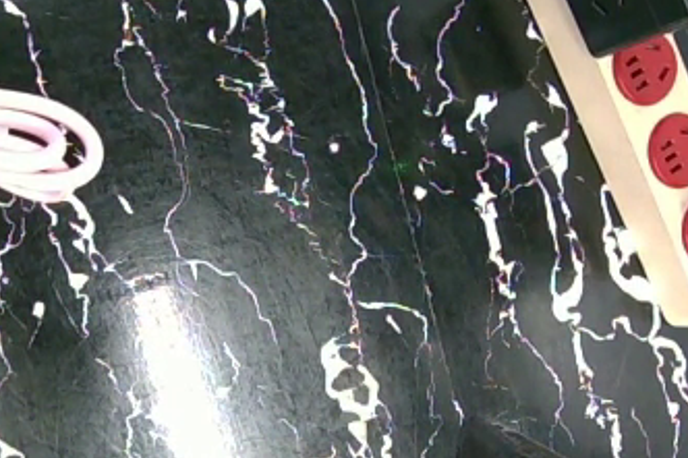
**If the power strip were nudged away from the picture's centre line, which way would it travel, left or right?**
Right.

**To remove the power strip from the shot by discarding one half, right or left, which half goes?**
Right.

